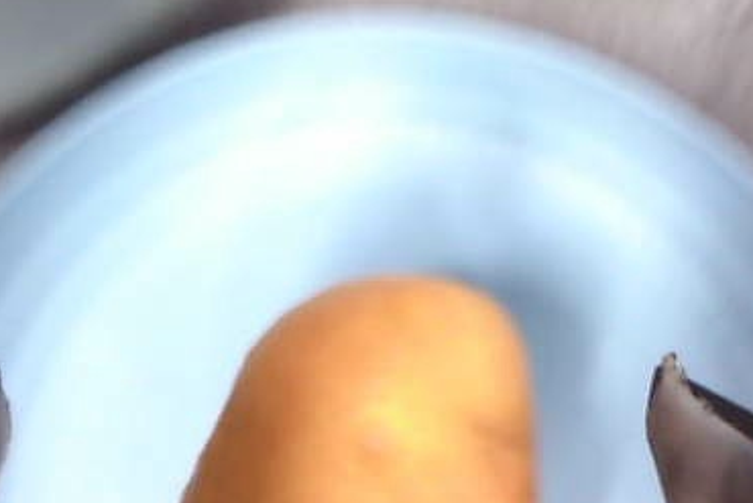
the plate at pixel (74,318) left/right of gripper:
Left.
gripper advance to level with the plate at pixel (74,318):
6.9 cm.
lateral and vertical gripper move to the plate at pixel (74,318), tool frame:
Left: 5.8 cm; down: 2.5 cm.
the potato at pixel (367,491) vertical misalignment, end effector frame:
Down: 1.7 cm.
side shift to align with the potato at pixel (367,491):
Right: 0.5 cm.
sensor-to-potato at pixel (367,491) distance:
13.9 cm.
